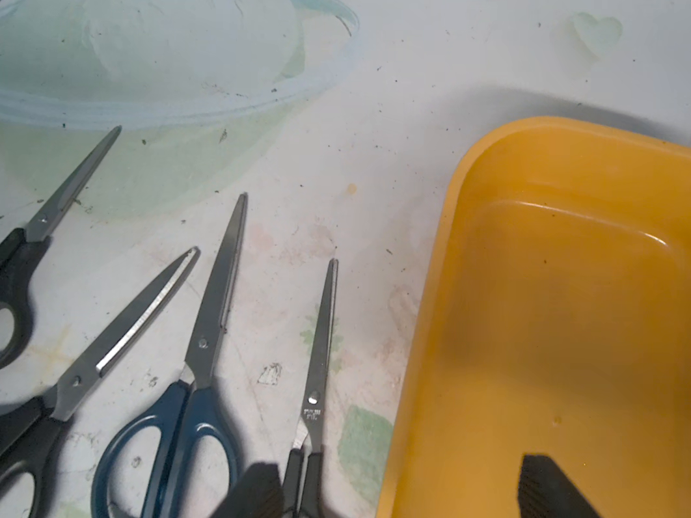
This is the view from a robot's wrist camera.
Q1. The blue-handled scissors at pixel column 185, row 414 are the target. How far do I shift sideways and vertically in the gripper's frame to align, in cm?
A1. Left 10.4 cm, down 9.3 cm.

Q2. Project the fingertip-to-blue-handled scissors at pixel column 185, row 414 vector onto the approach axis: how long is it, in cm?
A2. 9.6 cm.

